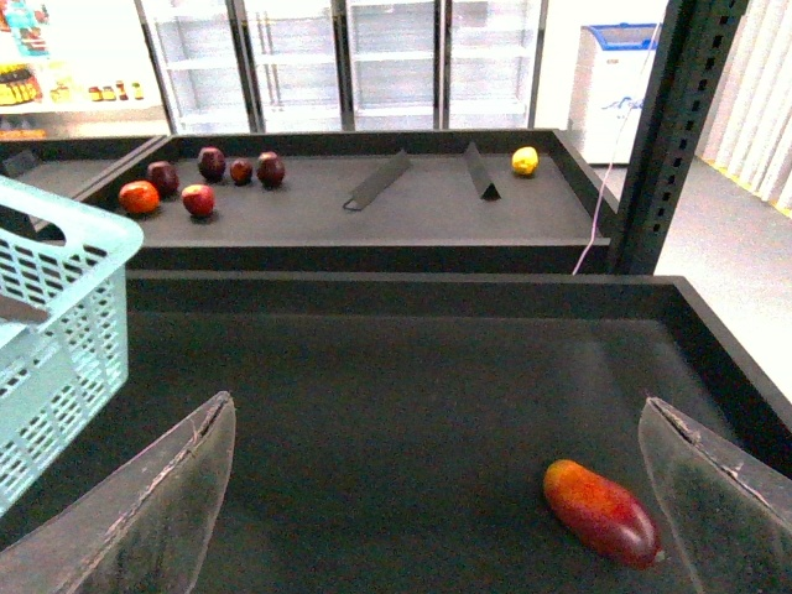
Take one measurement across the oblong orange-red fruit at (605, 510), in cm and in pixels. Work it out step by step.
Physical size ≈ 6.7 cm
Edge pixels: (579, 537), (627, 489)
Size in the image = √((627 - 579)² + (537 - 489)²) = 68 px
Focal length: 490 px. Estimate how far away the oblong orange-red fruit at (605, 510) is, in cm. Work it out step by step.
Distance = focal length × physical size / size in the image = 490 × 6.7 / 68 = 48.3 cm
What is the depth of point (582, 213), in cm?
112.8
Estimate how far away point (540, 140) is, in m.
1.477
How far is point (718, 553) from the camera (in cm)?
7.8
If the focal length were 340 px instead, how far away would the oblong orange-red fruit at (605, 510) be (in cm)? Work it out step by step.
Distance = focal length × physical size / size in the image = 340 × 6.7 / 68 = 33.5 cm
